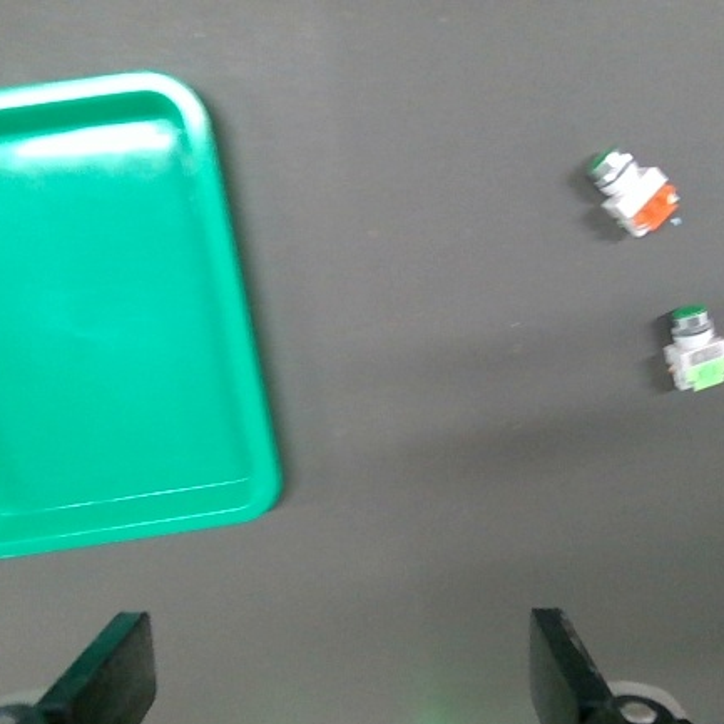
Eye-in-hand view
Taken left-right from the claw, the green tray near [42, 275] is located 9.6 inches left.
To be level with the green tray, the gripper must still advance 12.7 inches.
